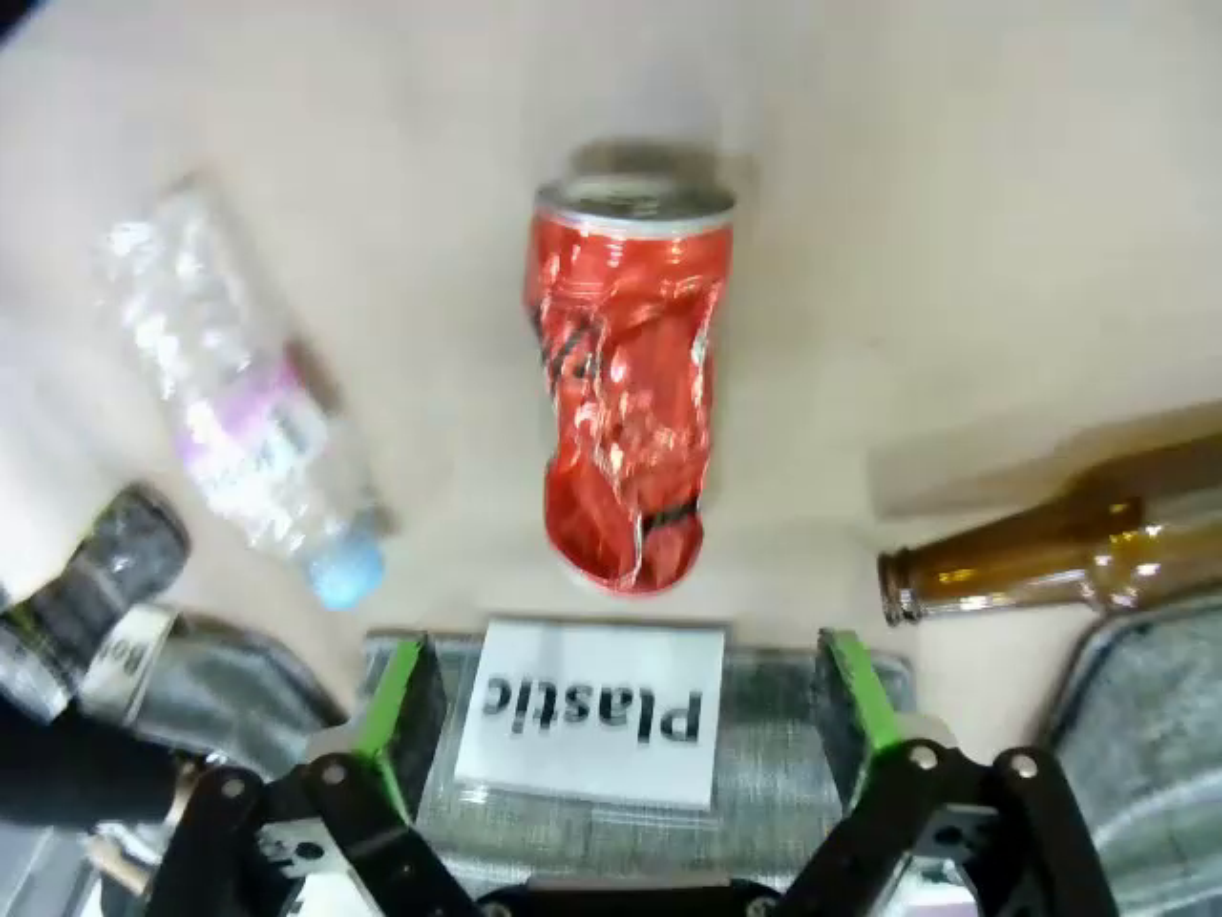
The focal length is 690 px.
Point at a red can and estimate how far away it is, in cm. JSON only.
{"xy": [631, 249], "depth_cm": 15.1}
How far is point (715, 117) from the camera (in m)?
0.167
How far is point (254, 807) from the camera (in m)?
0.083
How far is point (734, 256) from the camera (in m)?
0.191
